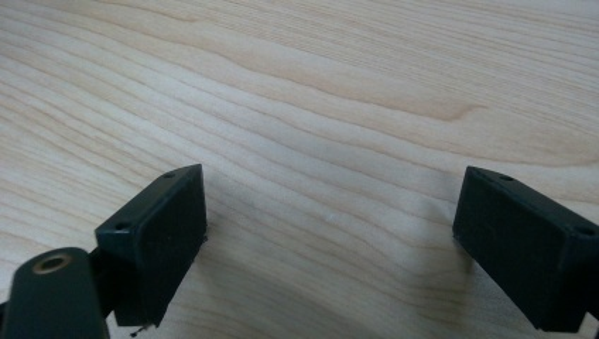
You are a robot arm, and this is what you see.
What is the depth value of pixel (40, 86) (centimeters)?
13.0
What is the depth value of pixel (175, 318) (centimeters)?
8.8
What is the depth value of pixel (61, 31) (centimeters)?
14.6
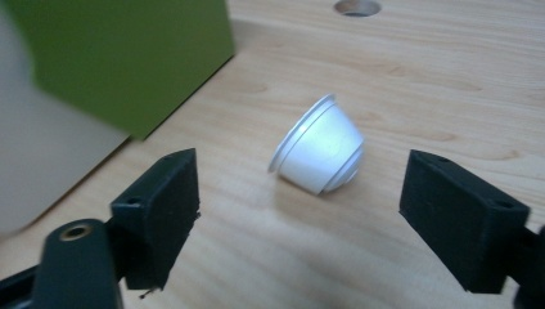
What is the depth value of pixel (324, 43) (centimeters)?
26.1
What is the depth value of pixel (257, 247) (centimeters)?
13.8
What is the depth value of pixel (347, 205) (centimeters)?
14.9
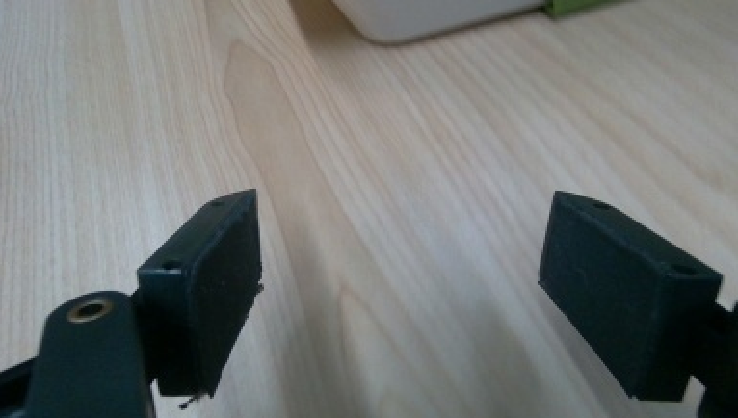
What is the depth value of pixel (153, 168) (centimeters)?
14.9
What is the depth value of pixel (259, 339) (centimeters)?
11.6
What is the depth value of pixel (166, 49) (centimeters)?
18.6
